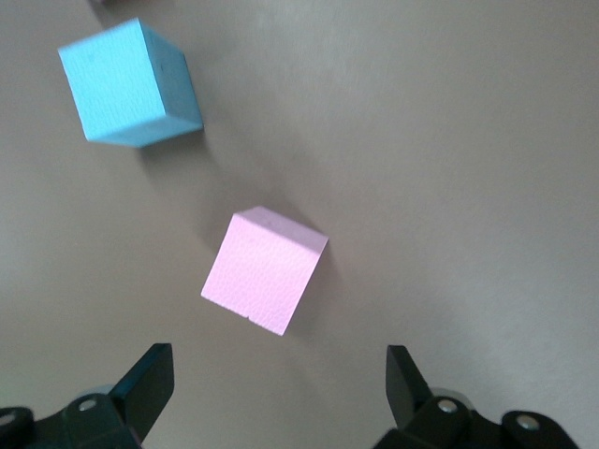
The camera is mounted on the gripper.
d(the pink block near (264, 269), the light blue block near (132, 84)) (centimetres): 14.4
proximity winner the spot at pixel (515, 166) vs the spot at pixel (140, 308): spot at pixel (515, 166)
Euclidean the spot at pixel (515, 166)–the spot at pixel (77, 95) (centimetres): 30.4
the light blue block near (132, 84) camera range (centimetres): 22.8
deeper object, the spot at pixel (64, 192) vs the spot at pixel (445, 210): spot at pixel (64, 192)
the pink block near (264, 269) camera depth (centimetres): 23.1
more remote of the spot at pixel (333, 406) and the spot at pixel (77, 95): spot at pixel (333, 406)
the spot at pixel (290, 332) distance from viewpoint (centimetres): 30.1
